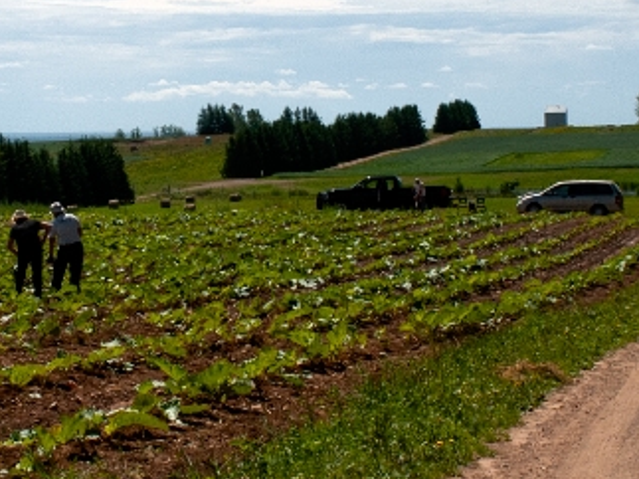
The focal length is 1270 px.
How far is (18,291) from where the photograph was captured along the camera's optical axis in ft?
74.0

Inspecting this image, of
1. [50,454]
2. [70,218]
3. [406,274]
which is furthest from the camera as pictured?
[406,274]

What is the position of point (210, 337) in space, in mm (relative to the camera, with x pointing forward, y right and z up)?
(18056, -1547, -1389)

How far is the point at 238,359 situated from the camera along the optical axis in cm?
1664

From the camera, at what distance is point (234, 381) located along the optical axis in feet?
46.6

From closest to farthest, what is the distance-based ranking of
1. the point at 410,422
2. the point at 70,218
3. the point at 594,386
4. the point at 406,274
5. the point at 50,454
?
the point at 50,454 < the point at 410,422 < the point at 594,386 < the point at 70,218 < the point at 406,274

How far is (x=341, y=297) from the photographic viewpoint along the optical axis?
2423cm

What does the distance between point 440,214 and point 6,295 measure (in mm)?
32241

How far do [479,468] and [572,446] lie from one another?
126 cm

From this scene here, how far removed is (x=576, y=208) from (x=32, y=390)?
45.9 m

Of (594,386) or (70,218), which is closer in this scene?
(594,386)

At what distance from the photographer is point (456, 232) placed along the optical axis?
43.5m

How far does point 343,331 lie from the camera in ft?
59.6

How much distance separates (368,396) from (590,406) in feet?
7.78

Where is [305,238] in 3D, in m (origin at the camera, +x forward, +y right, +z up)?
(40.42, -0.46, 0.03)

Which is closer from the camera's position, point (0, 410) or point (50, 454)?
point (50, 454)

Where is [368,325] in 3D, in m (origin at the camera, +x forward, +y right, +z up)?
(20.90, 0.77, -1.39)

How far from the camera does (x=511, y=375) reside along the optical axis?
15757mm

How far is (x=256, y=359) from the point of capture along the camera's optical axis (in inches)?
625

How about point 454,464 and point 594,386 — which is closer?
point 454,464

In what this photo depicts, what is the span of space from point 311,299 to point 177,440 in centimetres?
1187

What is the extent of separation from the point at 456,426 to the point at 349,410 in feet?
3.97

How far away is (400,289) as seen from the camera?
85.4 ft
